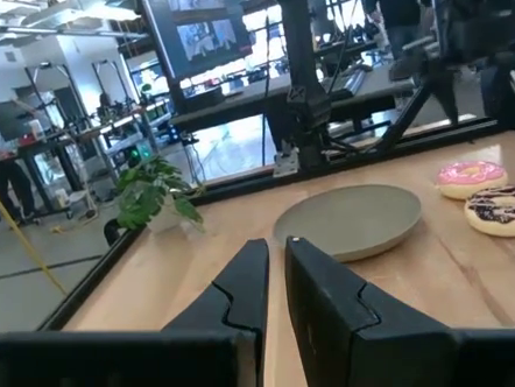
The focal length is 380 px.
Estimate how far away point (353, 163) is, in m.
0.75
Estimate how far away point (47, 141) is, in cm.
392.2
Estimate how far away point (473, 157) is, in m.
0.61
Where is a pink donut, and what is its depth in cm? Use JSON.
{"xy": [465, 177], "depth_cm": 49.8}
